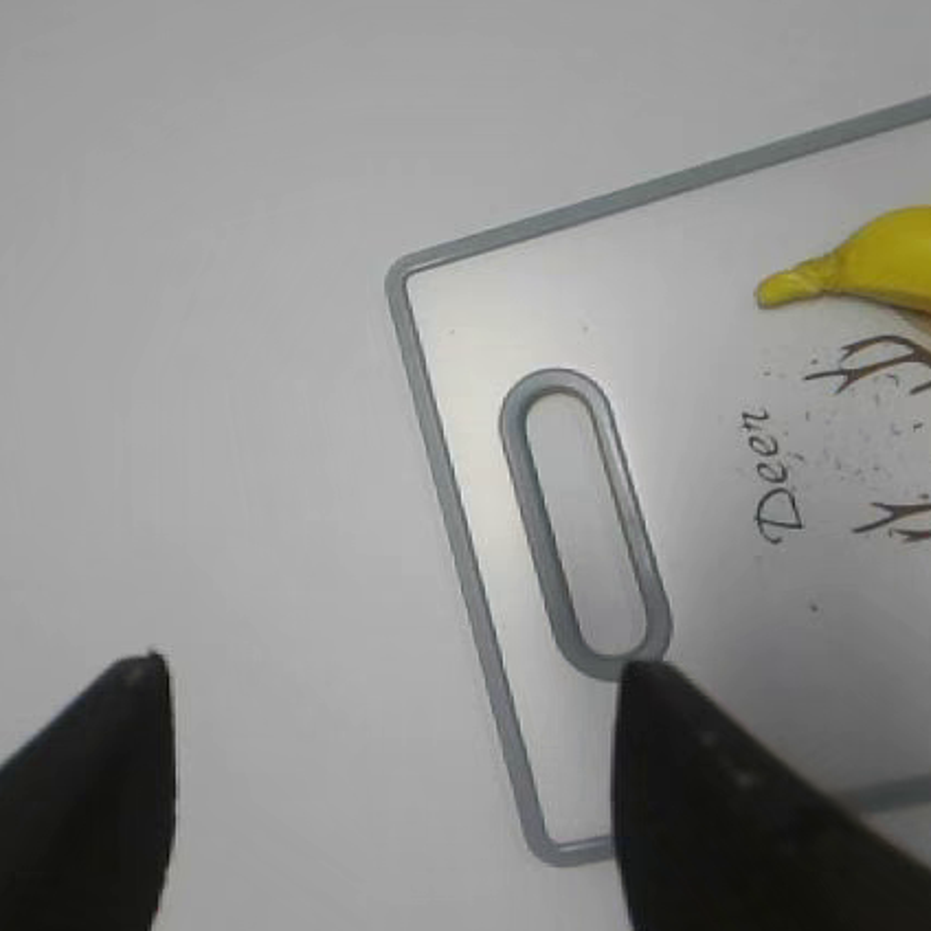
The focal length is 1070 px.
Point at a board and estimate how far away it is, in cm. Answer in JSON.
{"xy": [631, 244], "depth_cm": 38.2}
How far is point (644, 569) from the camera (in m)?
0.369
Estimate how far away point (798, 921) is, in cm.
7.1
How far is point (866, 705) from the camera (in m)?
0.352
